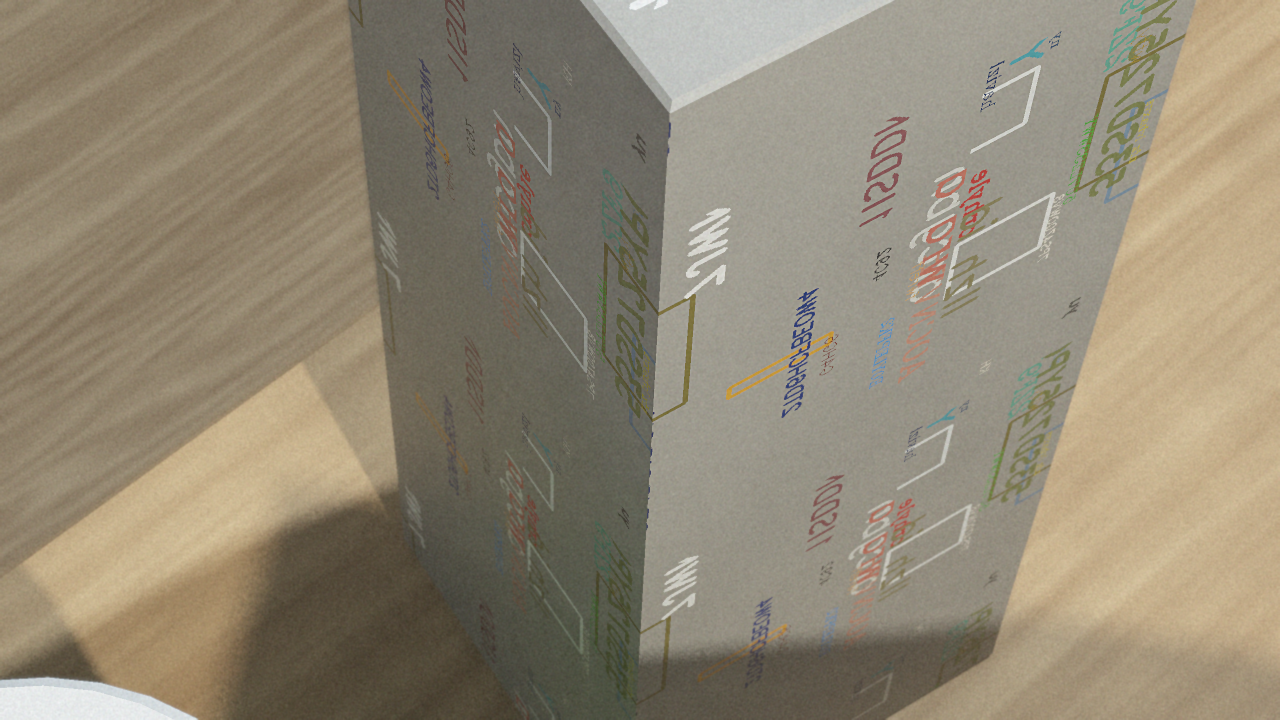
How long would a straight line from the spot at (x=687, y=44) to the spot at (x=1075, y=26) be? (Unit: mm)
56 mm

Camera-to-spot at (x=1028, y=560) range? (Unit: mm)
494 mm

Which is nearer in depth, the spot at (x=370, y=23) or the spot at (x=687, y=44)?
the spot at (x=687, y=44)

